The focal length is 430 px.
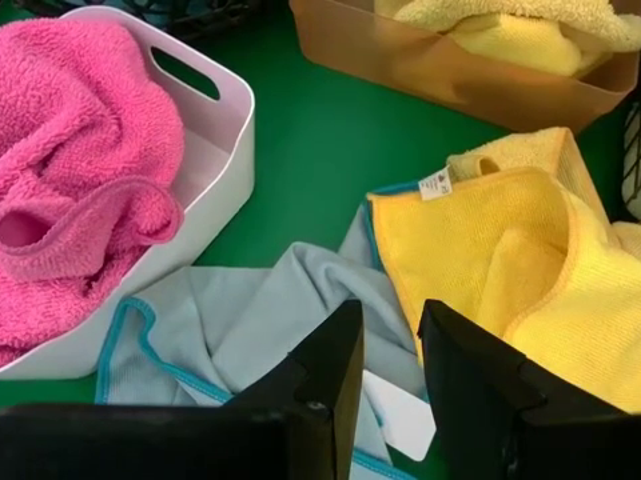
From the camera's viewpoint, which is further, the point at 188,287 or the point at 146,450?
the point at 188,287

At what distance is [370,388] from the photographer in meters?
0.236

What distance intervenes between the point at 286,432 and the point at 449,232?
0.864 ft

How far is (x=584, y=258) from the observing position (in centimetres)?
21.0

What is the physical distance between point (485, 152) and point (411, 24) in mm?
101

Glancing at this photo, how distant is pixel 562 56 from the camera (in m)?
0.268

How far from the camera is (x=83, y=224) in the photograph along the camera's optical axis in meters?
0.186

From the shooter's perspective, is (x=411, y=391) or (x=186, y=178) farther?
(x=186, y=178)

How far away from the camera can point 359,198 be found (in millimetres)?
313

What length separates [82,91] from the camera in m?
0.228

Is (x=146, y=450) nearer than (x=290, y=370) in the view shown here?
Yes

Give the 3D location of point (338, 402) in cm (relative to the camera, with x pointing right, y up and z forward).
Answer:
(0.3, -2.3, 6.0)

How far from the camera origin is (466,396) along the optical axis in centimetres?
7.1

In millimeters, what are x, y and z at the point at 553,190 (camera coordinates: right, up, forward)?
(138, 30, 250)

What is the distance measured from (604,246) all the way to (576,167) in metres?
0.105

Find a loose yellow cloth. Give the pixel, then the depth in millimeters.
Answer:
(576,294), 210 millimeters

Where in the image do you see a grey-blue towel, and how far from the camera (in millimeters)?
(241, 320), 253 millimeters

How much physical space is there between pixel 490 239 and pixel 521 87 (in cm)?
11.6

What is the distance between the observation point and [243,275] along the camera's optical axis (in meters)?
0.279
